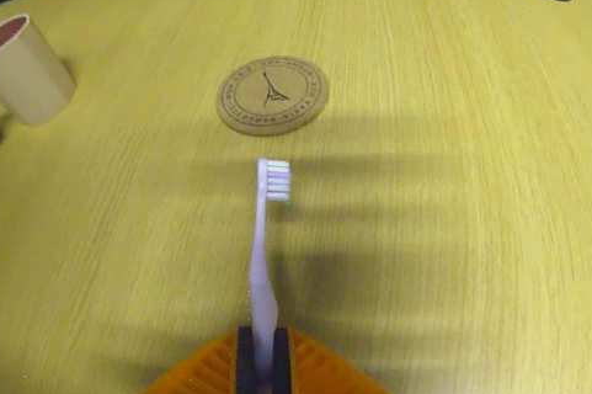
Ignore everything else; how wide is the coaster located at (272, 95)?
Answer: It measures about 9.4 cm.
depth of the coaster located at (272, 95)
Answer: The depth is 33.0 cm.
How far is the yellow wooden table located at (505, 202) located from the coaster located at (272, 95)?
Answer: Straight line: 20.9 cm.
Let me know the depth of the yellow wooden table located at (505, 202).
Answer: The depth is 23.0 cm.
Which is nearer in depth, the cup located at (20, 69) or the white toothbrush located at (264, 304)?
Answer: Should be the white toothbrush.
